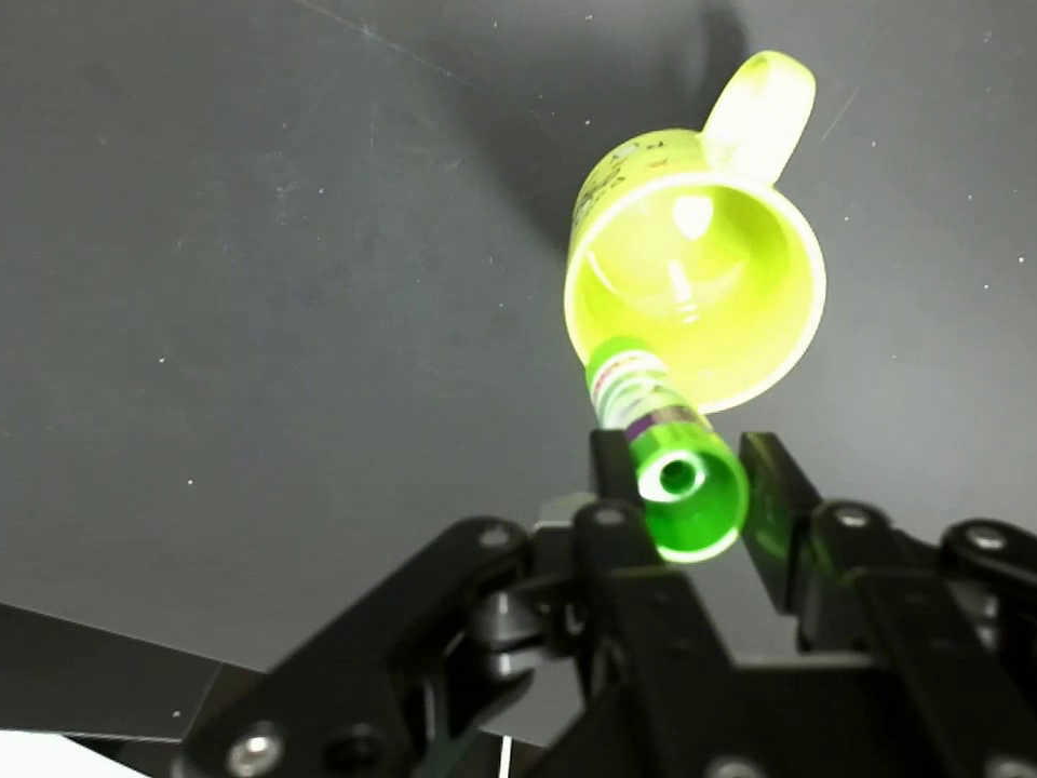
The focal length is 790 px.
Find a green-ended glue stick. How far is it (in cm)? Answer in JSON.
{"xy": [694, 482], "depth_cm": 17.3}
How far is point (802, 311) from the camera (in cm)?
26.8
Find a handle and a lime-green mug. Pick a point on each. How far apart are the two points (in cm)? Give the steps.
Handle: at (761, 115), depth ≈ 25.3 cm
Lime-green mug: at (694, 257), depth ≈ 34.3 cm
Gap in the image plane ≈ 3.0 cm
Depth gap = 34.3 − 25.3 = 9.0 cm
Straight-line distance = √(gap in the image plane² + depth gap²) = √(3.0² + 9.0²) = 9.5 cm
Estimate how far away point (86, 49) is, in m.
0.325
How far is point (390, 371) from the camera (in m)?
0.387
